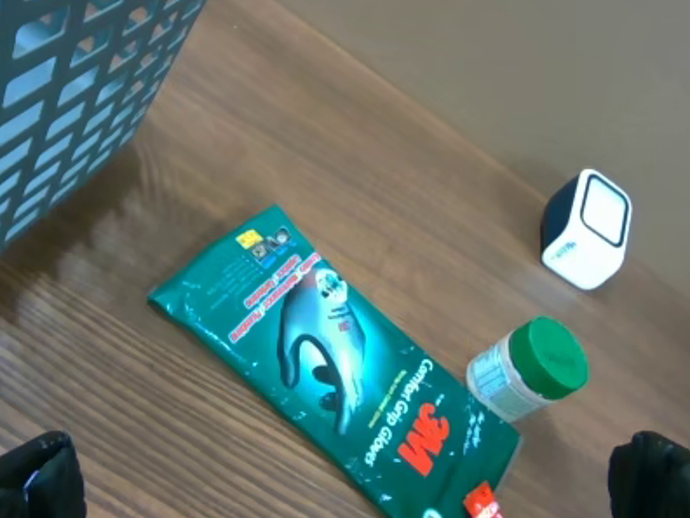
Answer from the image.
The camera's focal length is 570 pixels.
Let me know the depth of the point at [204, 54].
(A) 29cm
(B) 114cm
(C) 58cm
C
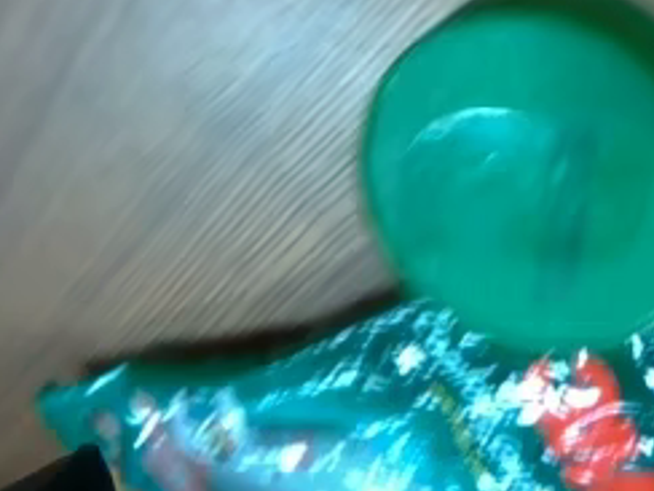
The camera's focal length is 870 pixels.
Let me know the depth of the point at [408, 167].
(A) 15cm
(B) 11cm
A
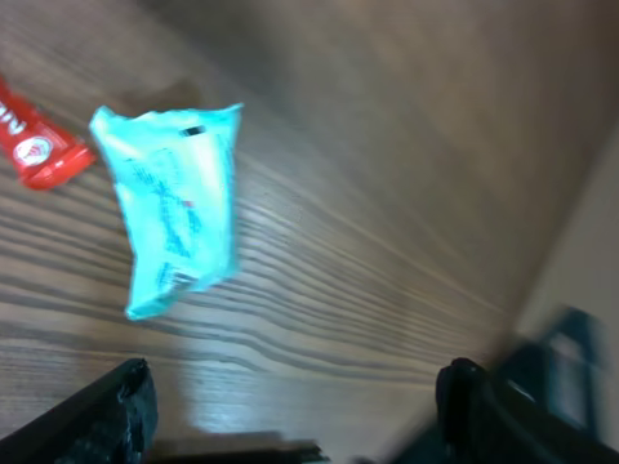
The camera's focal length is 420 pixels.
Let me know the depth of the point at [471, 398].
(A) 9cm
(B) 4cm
A
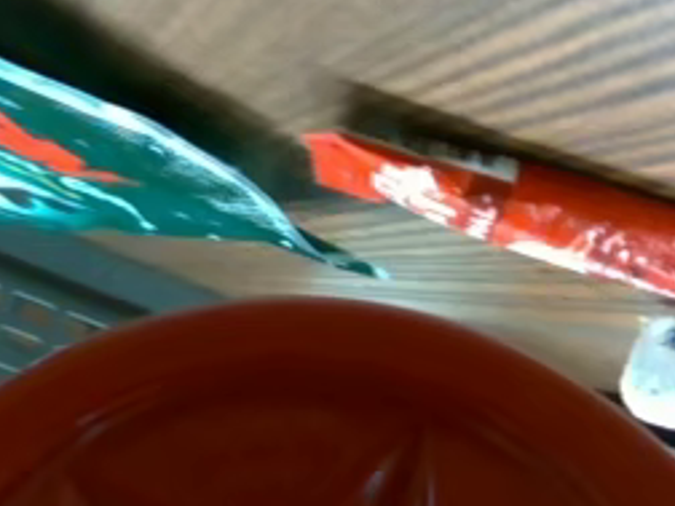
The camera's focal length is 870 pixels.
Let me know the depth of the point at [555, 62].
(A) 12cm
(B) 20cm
A
